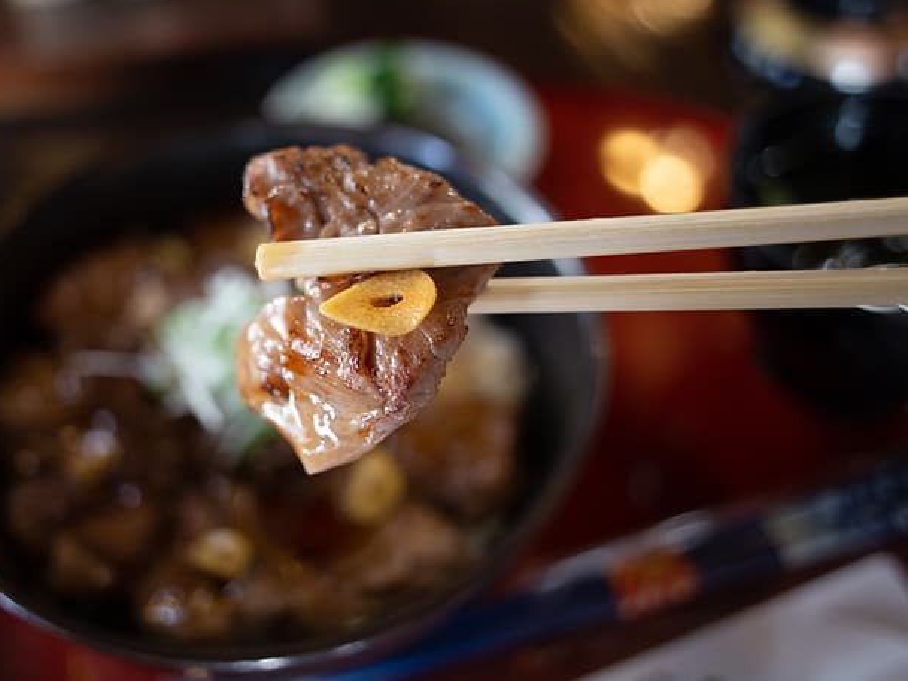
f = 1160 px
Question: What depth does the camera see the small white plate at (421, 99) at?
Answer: 40.5cm

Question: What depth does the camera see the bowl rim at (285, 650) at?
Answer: 22.6cm

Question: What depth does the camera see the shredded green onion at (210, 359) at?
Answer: 28.9cm

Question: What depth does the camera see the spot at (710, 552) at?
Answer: 26.1cm

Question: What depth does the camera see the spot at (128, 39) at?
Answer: 43.5cm

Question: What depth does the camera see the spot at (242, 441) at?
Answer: 28.9cm

